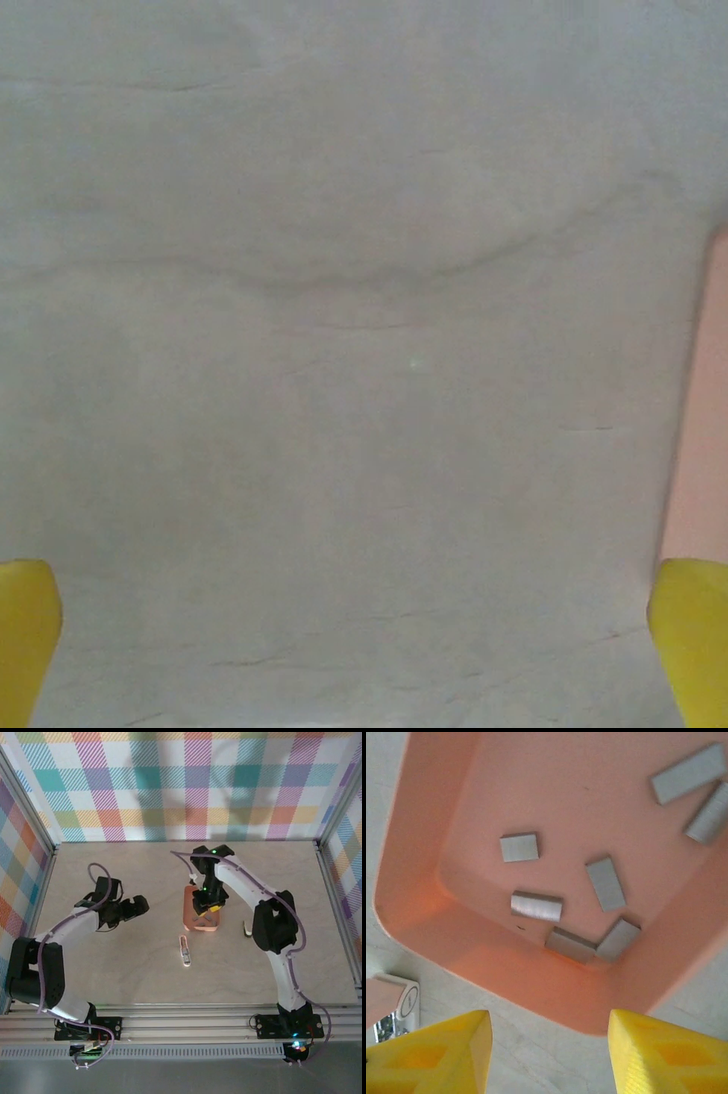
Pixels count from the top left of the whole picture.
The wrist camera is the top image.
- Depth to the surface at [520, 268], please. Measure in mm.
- I'd estimate 206 mm.
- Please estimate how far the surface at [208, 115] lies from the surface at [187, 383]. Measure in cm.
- About 7.2 cm apart.
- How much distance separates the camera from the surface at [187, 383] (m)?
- I'd say 0.156 m.
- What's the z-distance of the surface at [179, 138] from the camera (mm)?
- Its depth is about 155 mm.
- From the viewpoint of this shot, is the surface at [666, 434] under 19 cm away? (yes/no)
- no
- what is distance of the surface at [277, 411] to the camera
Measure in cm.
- Approximately 16.7 cm.
